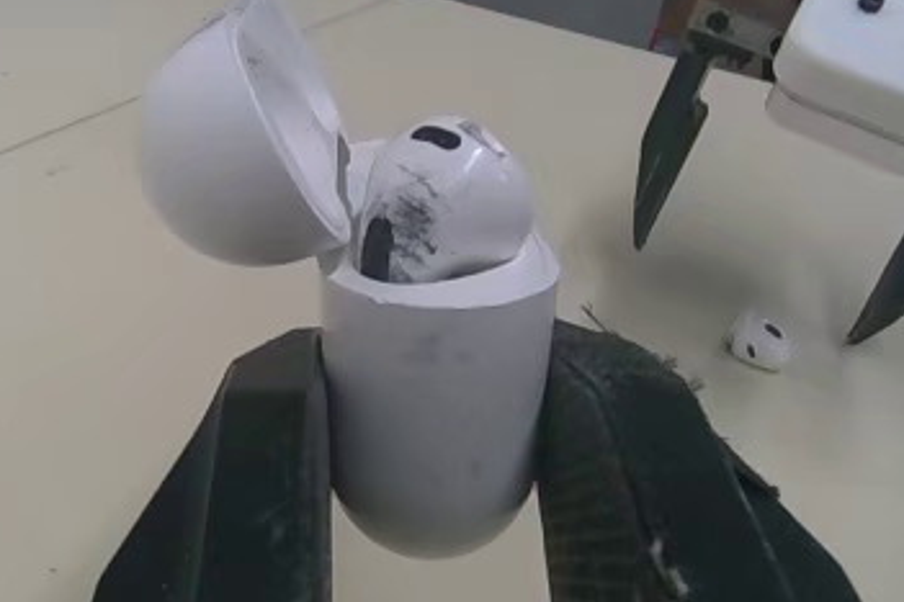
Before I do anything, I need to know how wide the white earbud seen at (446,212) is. The white earbud seen at (446,212) measures 1.3 cm across.
